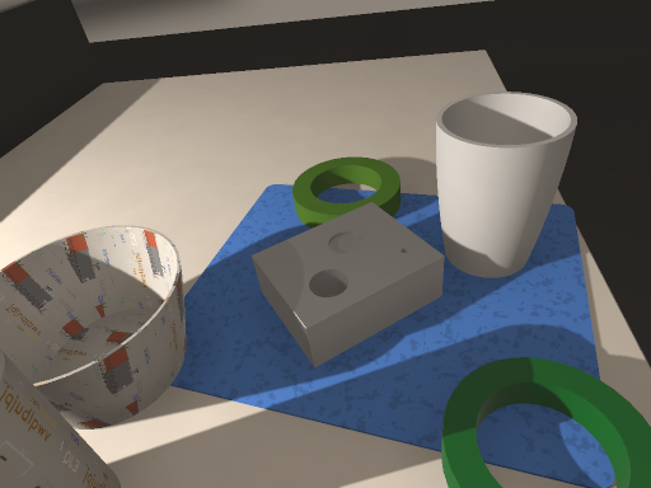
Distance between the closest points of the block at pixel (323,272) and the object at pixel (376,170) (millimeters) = 16 mm
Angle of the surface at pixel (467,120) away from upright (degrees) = 2°
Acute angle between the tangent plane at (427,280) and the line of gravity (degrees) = 0°
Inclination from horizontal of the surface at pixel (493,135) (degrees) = 87°
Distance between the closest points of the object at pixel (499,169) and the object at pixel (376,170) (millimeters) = 60 mm
